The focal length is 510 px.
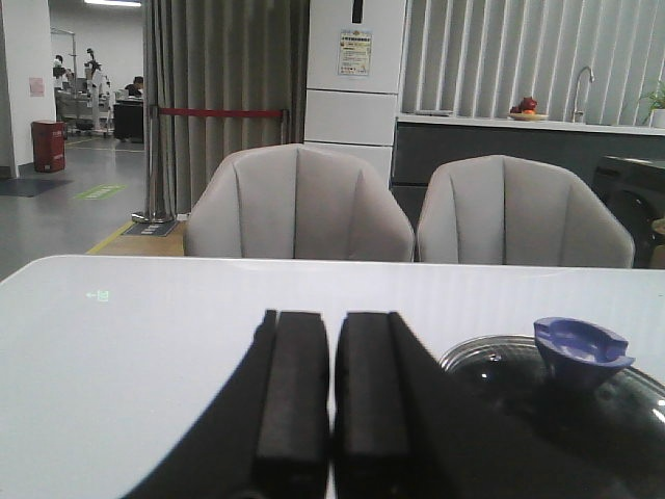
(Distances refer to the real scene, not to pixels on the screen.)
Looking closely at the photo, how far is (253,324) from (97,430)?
0.764ft

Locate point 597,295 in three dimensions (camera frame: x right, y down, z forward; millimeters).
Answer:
(411, 108, 798)

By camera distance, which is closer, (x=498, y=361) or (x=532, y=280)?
(x=498, y=361)

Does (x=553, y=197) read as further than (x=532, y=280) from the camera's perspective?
Yes

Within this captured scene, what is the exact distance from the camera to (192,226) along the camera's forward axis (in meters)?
1.035

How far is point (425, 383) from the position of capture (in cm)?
8.2

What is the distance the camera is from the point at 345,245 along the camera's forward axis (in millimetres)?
1159

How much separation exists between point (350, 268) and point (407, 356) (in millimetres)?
774

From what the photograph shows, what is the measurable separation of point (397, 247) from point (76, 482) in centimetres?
80.7

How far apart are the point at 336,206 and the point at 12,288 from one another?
65.8 cm

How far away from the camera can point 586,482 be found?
0.204 ft

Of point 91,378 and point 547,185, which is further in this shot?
point 547,185

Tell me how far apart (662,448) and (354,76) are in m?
3.047

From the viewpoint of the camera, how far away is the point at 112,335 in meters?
0.590

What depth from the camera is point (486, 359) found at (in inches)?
15.95

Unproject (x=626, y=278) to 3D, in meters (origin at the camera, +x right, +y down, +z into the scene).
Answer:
(0.506, 0.089, 0.888)

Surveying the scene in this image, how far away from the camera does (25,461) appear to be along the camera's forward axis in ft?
1.275

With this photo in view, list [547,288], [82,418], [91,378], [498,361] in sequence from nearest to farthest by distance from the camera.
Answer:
1. [498,361]
2. [82,418]
3. [91,378]
4. [547,288]

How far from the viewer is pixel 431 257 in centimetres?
110.8

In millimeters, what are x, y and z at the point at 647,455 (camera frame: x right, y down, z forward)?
(175, 127, 284)

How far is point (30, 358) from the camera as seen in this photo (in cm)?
53.3

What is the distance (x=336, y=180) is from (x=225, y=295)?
20.58 inches

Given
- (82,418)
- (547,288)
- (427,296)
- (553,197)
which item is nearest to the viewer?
(82,418)
